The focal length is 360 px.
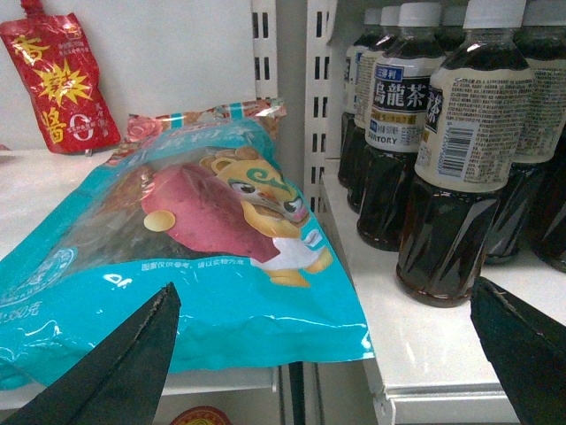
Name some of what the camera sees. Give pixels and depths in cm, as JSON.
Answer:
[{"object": "red sauce pouch", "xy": [57, 85], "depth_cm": 43.0}, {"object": "teal snack bag", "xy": [177, 266], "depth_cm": 19.4}]

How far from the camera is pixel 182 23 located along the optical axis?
429 millimetres

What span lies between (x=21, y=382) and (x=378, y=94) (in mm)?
306

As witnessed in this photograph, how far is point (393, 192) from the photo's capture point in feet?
1.076

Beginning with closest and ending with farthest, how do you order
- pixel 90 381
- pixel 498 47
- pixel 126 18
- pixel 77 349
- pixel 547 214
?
pixel 90 381 → pixel 77 349 → pixel 498 47 → pixel 547 214 → pixel 126 18

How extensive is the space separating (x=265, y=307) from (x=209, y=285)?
33 millimetres

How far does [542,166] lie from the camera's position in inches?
11.12

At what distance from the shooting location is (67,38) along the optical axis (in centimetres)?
41.3

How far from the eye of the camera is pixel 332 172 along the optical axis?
0.530 m

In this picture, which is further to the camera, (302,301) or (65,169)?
(65,169)

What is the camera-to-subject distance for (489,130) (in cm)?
21.8

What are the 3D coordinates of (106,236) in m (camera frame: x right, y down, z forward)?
(-0.119, 0.011, 0.228)

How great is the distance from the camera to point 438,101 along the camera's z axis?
23.0 centimetres

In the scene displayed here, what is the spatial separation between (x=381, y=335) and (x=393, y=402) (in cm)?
5.3

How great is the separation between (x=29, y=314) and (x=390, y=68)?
0.289 m

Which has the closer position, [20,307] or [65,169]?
[20,307]

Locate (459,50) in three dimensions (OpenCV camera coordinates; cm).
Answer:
(10.6, -10.8, 22.7)

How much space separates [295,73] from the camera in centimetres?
47.4
